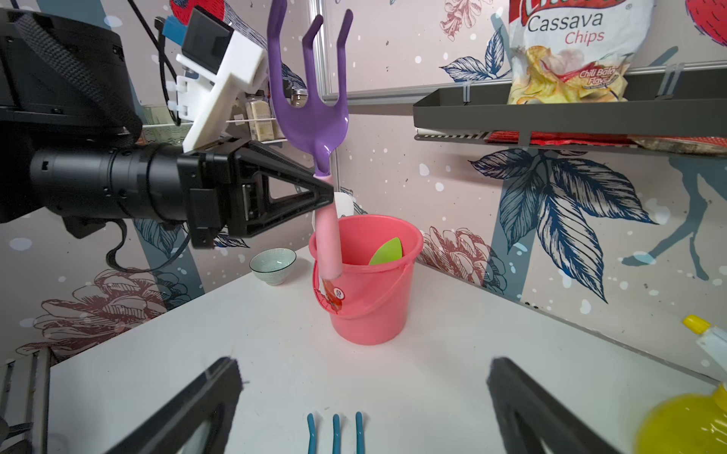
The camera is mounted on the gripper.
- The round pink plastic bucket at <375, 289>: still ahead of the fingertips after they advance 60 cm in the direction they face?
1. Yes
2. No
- 2. No
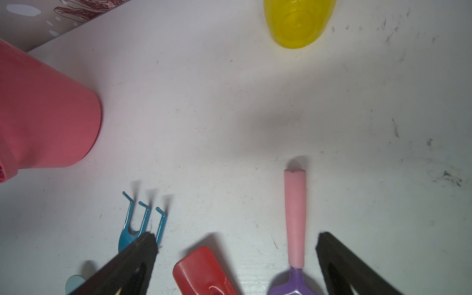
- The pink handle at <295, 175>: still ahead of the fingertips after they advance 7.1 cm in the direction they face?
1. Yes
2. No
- 1. Yes
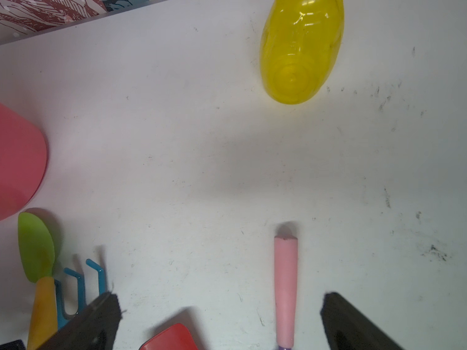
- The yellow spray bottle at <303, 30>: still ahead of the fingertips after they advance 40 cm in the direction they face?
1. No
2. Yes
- 1. No
